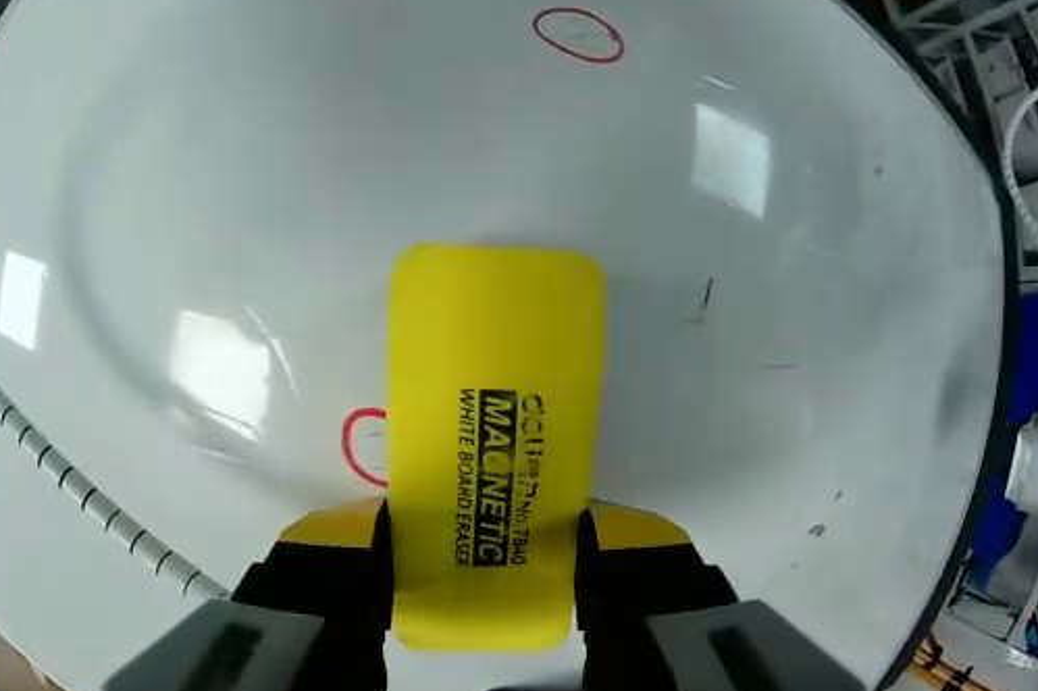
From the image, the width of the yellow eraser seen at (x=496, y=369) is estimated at 0.047 meters.
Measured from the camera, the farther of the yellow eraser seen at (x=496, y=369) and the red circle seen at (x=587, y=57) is the red circle.
